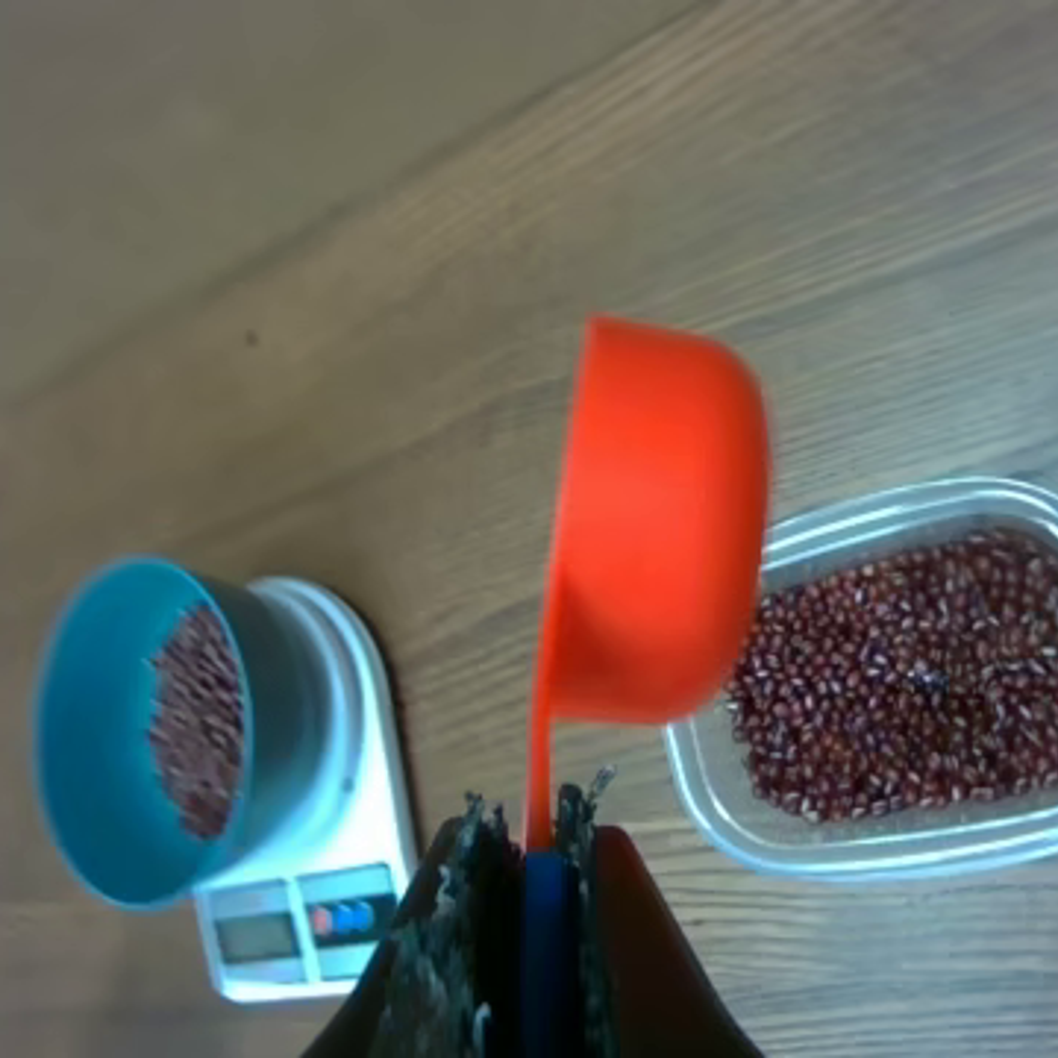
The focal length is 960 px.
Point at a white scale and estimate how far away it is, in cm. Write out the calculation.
Location: (295, 909)
Edges: (283, 997), (353, 613)
Size in the image = sqrt((353 - 283)**2 + (997 - 613)**2) = 390 px
Physical size ~ 20.9 cm
Depth = focal length * physical size / size in the image = 960 * 20.9 / 390 = 51.4 cm
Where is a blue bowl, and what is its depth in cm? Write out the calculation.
Location: (139, 856)
Edges: (110, 901), (225, 586)
Size in the image = sqrt((225 - 110)**2 + (901 - 586)**2) = 335 px
Physical size ~ 16.6 cm
Depth = focal length * physical size / size in the image = 960 * 16.6 / 335 = 47.6 cm
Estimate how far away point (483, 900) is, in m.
0.074
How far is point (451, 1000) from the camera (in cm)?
6.0
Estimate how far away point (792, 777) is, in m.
0.363
